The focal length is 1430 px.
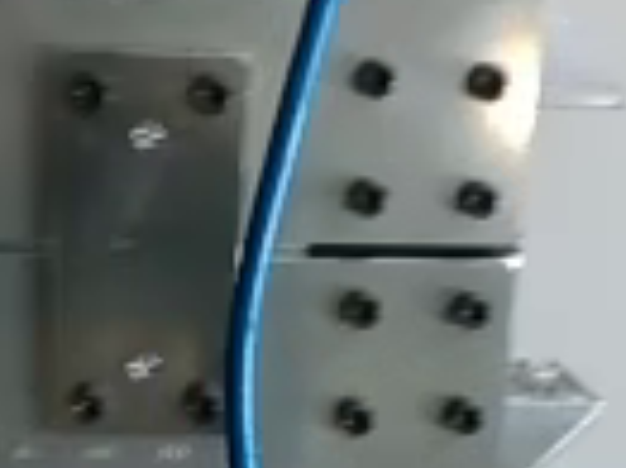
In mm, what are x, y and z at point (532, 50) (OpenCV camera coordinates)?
(57, -47, 381)

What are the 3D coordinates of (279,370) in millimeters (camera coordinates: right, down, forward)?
(-9, 37, 385)

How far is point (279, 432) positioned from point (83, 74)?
0.354 ft

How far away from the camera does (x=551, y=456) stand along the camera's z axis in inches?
16.31

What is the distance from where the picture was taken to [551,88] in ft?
1.362

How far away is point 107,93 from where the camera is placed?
36.2cm

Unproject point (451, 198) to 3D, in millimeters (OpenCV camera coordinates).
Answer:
(37, -9, 385)

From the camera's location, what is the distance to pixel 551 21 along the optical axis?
41.6 cm

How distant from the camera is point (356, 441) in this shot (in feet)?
1.281

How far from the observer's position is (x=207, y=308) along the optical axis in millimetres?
375

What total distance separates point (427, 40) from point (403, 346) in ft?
0.264

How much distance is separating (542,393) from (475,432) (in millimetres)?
36

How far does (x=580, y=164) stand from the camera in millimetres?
429

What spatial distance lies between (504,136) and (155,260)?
3.83 inches

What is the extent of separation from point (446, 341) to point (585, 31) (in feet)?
0.324

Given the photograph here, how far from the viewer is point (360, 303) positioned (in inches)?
15.15

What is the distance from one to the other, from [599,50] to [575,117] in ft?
0.065

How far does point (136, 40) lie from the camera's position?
36.7 centimetres
